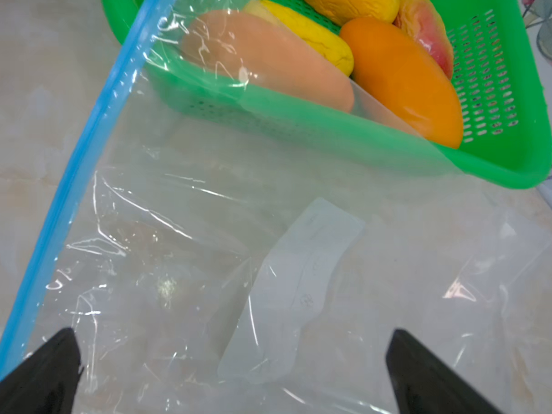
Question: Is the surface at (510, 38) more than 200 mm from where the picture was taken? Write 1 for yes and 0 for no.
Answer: 1

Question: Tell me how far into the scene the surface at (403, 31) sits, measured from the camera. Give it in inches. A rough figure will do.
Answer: 12 in or so.

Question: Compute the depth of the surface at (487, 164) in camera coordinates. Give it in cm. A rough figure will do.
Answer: Roughly 25 cm.

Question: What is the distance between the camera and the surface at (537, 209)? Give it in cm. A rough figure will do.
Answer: Depth: 46 cm.

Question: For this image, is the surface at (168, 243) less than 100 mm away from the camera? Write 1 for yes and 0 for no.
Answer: 0

